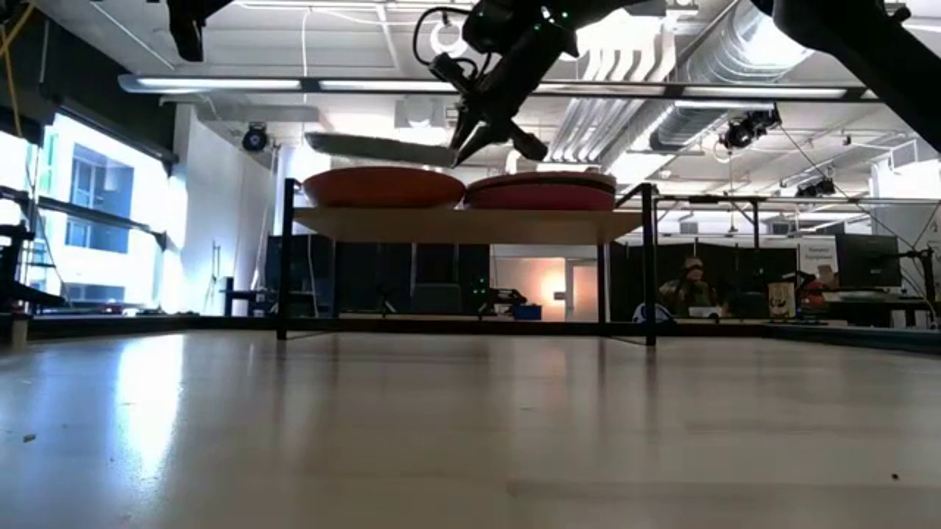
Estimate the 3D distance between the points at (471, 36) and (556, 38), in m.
0.125
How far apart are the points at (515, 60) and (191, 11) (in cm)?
34.0
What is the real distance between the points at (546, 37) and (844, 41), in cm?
29.8
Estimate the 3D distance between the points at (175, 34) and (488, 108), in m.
0.335
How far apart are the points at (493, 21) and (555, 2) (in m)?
0.083
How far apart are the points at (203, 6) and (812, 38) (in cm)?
58.1
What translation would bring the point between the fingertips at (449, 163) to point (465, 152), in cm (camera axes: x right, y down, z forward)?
2.1, -1.2, -1.3
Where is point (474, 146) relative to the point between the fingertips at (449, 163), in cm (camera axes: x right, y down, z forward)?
3.2, -1.9, -1.7
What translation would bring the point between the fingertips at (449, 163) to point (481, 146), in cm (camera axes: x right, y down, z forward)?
4.2, -1.9, -1.7
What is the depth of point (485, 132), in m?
0.598
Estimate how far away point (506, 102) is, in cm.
59.1
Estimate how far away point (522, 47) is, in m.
0.587
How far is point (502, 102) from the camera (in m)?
0.590
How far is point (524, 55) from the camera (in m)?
0.585
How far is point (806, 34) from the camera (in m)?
0.479
